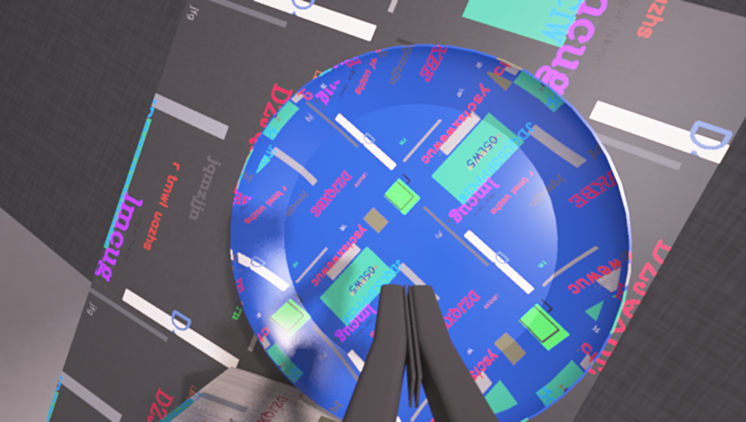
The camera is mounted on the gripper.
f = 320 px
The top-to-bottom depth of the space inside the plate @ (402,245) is 2.4 cm.
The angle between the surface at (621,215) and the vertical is 31 deg.
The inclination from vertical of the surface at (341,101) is 52 deg.
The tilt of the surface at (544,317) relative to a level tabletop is 35 deg.
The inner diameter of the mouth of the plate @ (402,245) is 23.6 cm.
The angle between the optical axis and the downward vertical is 13 deg.
